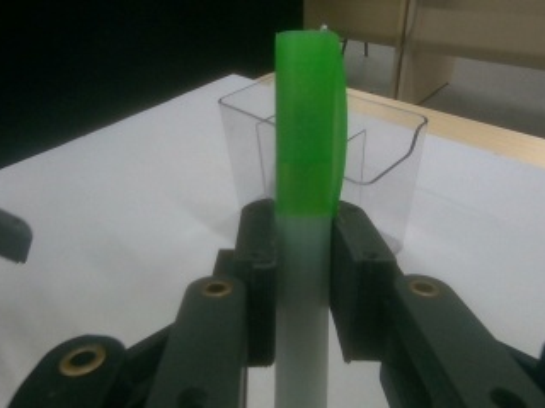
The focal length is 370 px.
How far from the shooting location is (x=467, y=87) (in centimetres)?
204.3

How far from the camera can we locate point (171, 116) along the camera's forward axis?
1.583 ft

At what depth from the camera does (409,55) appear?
165.9 centimetres

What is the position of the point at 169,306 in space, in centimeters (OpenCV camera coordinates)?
(-7.0, 7.0, 24.9)

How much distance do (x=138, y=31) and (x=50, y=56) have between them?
9.75 inches

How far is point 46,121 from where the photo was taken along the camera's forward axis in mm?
955

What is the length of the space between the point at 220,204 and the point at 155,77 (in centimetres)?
92.7

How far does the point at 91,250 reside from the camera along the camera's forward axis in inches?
11.70

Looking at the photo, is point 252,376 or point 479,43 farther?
point 479,43

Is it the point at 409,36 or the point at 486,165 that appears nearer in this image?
the point at 486,165

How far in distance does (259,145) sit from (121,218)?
0.158 metres

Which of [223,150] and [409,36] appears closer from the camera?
[223,150]

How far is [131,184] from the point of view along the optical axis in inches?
14.48

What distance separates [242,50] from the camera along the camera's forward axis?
4.248ft

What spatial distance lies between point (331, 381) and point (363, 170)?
0.134 m

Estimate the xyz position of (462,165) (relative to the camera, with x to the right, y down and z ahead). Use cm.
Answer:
(17.6, -3.6, 34.5)

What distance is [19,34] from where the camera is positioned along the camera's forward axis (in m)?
0.854
